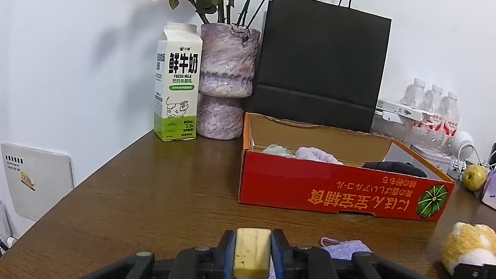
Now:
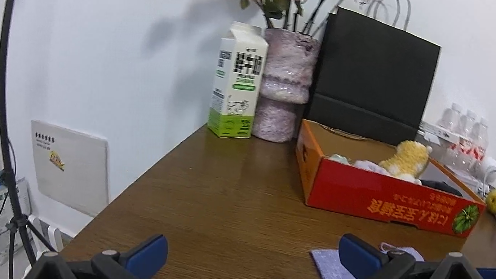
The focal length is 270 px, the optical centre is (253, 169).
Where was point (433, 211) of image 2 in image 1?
[389, 196]
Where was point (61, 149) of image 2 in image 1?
[30, 169]
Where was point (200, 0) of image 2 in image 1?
[142, 5]
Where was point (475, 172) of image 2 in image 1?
[449, 149]
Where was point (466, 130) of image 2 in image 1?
[433, 106]
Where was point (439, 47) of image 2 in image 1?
[389, 20]
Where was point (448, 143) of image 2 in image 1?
[412, 121]
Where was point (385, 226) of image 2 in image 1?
[331, 218]
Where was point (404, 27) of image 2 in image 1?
[349, 4]
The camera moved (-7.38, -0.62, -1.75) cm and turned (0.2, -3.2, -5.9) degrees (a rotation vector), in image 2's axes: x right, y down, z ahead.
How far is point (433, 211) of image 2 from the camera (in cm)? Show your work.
Match in image 1: (389, 196)
Lens distortion: too large to triangulate
Depth by eye ≈ 33.4 cm
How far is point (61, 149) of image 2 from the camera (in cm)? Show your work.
Match in image 1: (30, 169)
Lens distortion: too large to triangulate
Depth by eye ≈ 79.4 cm
